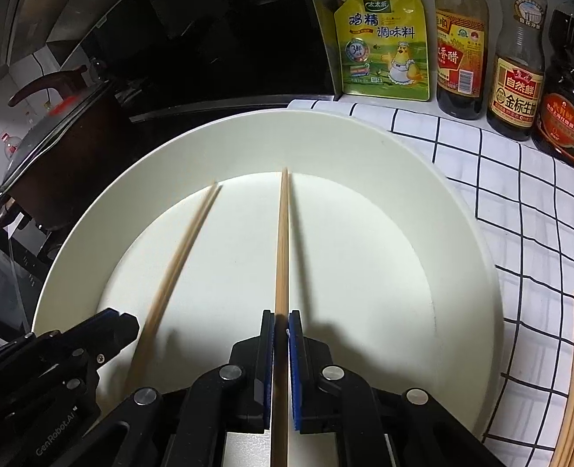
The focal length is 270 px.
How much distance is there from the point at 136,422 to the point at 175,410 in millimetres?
14

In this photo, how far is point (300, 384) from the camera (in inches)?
2.77

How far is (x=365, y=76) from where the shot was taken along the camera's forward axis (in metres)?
0.319

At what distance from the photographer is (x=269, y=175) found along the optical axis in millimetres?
228

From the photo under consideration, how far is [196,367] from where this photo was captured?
0.143m

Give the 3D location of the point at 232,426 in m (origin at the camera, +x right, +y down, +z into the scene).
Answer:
(-0.014, 0.051, 0.058)

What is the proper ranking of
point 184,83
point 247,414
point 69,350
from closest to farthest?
point 247,414 < point 69,350 < point 184,83

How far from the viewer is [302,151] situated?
0.664 ft

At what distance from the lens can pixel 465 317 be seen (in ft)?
0.305

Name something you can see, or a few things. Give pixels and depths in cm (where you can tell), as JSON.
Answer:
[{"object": "plate", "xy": [466, 231], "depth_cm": 9.7}, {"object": "checked cloth", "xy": [540, 204]}, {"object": "yellow seasoning pouch", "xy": [383, 43], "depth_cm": 27.9}]

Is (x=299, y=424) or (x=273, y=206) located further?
(x=273, y=206)

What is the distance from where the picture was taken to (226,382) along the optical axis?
0.066 m

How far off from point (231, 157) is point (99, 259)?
153 mm

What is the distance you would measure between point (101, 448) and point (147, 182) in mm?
222

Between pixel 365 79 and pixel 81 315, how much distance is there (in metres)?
0.431

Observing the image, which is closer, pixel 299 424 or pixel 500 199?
pixel 299 424

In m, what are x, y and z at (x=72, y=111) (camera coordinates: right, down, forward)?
(-0.206, -0.127, 0.181)

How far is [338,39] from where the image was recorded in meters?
0.303
